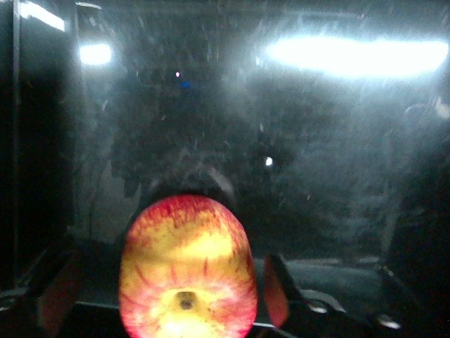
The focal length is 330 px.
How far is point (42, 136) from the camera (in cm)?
19.1
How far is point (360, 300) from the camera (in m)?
0.21
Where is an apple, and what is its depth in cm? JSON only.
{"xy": [188, 283], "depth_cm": 13.5}
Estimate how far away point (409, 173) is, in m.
0.19
